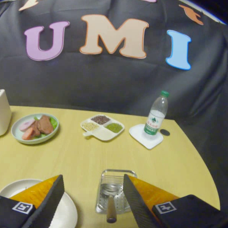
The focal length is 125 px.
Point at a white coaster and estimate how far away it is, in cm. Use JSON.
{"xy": [145, 137], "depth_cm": 49.1}
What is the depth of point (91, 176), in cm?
33.2
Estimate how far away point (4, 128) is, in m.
0.438
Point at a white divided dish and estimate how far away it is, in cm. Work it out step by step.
Pixel: (103, 128)
Edge pixels: (81, 122), (121, 133)
Apparent size = sqrt((121 - 81)^2 + (133 - 122)^2) = 41 px
Physical size: about 18.1 cm
Distance from the camera = focal length * physical size / apparent size = 125 * 18.1 / 41 = 55.2 cm
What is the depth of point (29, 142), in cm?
40.3
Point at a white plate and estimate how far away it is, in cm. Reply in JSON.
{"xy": [64, 218], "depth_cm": 20.4}
